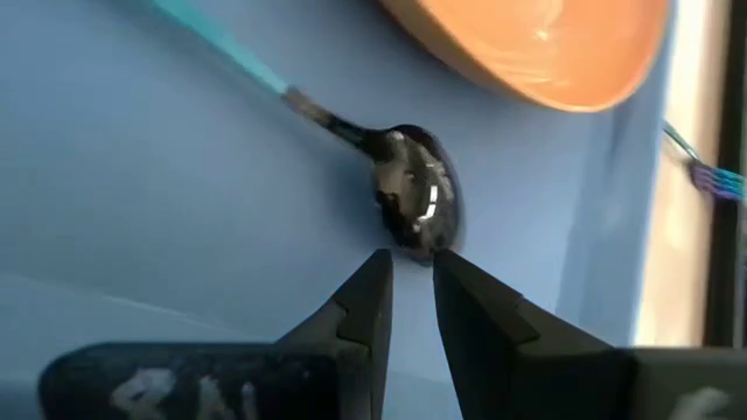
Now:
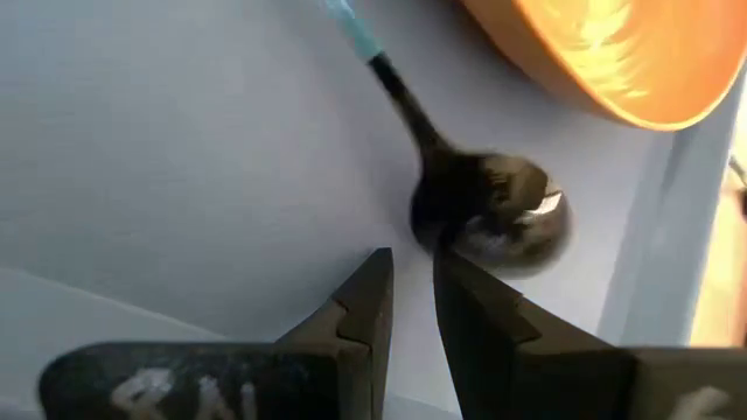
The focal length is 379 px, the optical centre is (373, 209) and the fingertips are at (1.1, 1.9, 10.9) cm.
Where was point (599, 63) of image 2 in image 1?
[524, 58]
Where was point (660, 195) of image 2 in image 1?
[606, 173]
